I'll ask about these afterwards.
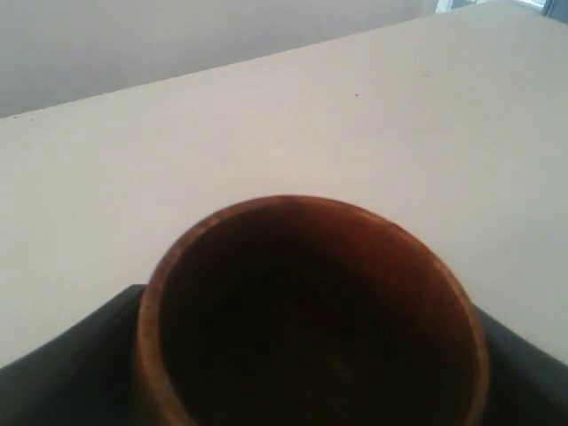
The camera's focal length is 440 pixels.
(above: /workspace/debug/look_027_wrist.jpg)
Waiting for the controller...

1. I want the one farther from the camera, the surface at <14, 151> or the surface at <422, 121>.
the surface at <422, 121>
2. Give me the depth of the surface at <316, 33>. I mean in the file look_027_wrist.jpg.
50.1 cm
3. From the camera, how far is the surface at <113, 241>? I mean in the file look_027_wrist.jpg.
24.8 cm
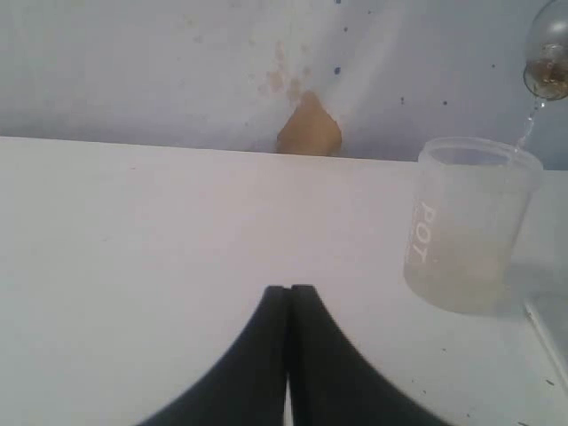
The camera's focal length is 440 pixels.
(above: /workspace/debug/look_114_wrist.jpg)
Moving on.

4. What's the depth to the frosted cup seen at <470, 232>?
35.7 cm
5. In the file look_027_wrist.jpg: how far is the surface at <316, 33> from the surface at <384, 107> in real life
17.3 cm
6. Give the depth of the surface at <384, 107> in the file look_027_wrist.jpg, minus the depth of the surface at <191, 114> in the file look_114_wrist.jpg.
-30.5 cm
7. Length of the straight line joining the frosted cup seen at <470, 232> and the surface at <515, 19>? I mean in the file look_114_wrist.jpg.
37.1 cm
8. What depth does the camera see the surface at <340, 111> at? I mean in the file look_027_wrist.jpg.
36.7 cm
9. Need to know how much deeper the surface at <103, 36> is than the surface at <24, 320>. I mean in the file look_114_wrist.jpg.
24.4 cm
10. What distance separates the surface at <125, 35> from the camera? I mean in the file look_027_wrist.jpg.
38.2 cm
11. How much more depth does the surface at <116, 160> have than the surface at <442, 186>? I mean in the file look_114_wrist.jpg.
26.8 cm
